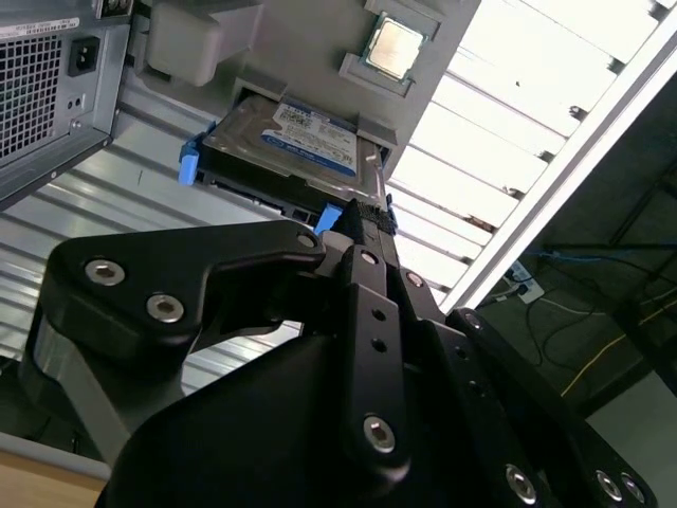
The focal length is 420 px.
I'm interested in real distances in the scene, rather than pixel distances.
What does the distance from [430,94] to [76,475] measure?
155.4 cm

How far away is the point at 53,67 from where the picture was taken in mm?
264

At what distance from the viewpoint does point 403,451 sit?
63 mm

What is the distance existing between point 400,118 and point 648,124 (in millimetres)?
1147

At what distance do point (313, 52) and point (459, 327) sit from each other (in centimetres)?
26.7

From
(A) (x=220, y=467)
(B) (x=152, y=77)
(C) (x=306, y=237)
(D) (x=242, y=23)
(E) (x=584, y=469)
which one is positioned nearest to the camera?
(A) (x=220, y=467)

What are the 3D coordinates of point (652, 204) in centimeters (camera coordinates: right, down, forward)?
(94.3, -14.1, 123.9)

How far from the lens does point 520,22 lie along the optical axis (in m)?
0.306

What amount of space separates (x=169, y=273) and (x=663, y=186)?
4.956ft

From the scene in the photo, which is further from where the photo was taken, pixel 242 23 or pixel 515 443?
pixel 242 23

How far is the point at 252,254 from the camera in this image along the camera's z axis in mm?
97

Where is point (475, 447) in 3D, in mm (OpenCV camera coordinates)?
(23, 32, 69)

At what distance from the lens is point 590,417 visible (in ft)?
5.644

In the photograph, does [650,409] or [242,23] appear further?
[650,409]

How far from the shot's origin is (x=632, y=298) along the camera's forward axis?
1.425 metres

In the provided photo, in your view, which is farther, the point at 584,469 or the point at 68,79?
the point at 68,79

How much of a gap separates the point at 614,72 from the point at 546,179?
0.306 ft

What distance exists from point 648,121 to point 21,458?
2.073 m

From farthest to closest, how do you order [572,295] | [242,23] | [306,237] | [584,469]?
[572,295], [242,23], [306,237], [584,469]

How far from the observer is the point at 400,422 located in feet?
0.222

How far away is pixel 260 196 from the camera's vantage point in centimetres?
21.8

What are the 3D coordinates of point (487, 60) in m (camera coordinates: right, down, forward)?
(0.116, -0.147, 0.321)

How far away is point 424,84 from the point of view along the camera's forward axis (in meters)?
0.322
